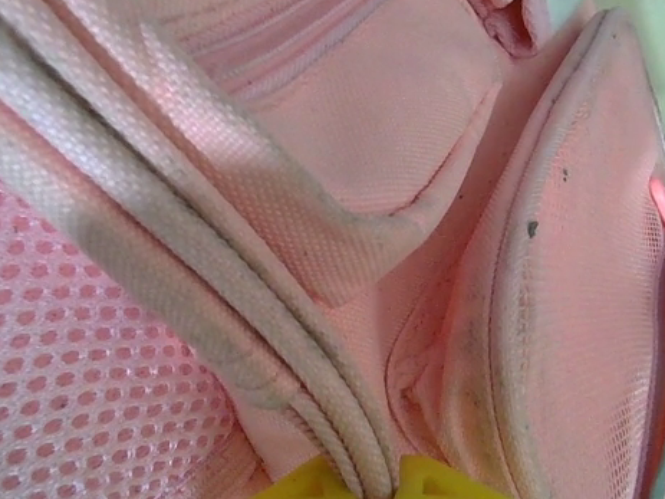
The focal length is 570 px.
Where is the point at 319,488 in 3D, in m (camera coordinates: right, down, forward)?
(-0.002, 0.034, 0.078)

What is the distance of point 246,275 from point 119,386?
3.0 cm

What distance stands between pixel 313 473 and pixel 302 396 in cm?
1.6

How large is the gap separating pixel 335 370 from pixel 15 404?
0.141 ft

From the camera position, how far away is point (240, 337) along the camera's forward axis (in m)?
0.072

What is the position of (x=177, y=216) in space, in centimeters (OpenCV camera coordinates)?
(-1.8, -0.4, 6.8)

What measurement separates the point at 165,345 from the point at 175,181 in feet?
0.105

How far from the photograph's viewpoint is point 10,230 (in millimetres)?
78

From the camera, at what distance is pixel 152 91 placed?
6.8 cm

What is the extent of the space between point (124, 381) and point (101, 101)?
43mm

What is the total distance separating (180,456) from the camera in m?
0.091

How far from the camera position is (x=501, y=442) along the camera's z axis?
0.119 metres

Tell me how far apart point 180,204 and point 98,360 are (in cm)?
3.1

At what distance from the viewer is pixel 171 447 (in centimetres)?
9.0

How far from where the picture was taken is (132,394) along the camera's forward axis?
8.7 centimetres

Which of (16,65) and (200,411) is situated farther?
(200,411)

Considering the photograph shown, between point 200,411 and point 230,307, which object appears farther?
point 200,411

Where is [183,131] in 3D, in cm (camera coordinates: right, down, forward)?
(-1.8, -1.4, 7.1)

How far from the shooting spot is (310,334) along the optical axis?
0.076 m

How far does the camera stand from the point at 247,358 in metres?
0.072
